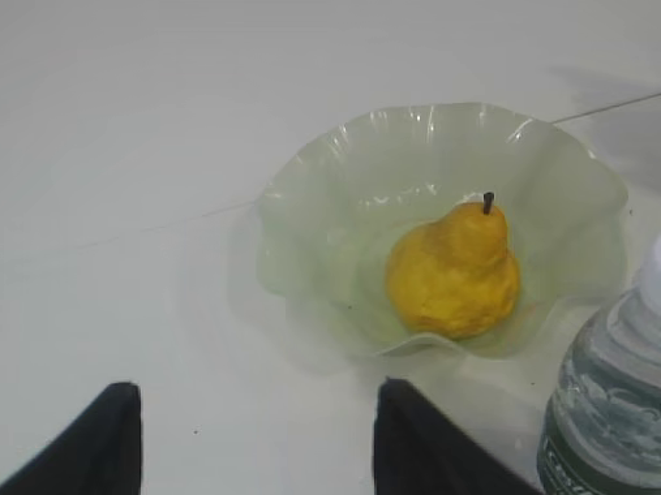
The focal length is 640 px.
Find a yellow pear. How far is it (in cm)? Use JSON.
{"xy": [454, 268], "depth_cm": 34.6}
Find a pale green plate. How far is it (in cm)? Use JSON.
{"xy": [390, 171], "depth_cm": 46.9}
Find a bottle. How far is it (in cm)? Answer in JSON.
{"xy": [599, 455], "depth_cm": 23.9}
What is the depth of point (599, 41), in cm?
56.1
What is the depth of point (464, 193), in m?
0.458
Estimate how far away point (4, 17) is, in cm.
85.3
